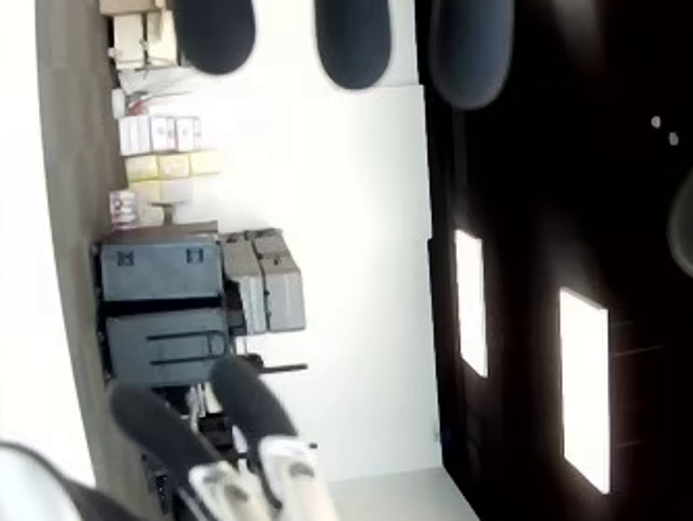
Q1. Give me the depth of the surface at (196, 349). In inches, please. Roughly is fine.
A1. 175 in

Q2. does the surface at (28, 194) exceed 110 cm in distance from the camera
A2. nope

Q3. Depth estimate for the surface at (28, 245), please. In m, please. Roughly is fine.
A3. 0.49 m

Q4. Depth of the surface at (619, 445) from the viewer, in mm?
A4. 3949 mm

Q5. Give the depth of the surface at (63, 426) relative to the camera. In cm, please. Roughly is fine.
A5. 52 cm

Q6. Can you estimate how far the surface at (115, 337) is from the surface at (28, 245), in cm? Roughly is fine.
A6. 403 cm

